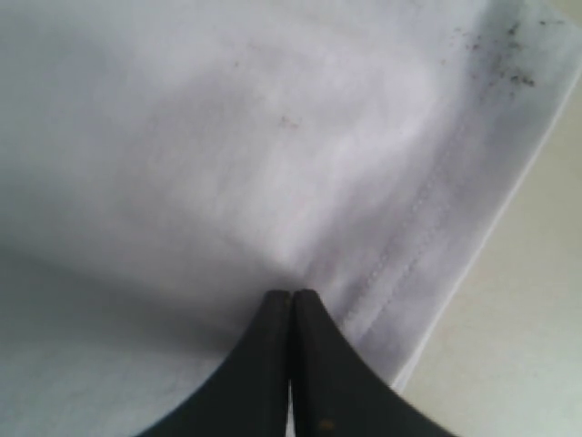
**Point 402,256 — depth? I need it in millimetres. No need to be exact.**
Approximately 130mm.

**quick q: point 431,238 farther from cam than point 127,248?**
yep

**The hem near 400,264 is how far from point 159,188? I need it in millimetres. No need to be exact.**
Estimated: 71mm.

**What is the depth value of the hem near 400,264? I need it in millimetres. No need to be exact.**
About 130mm.

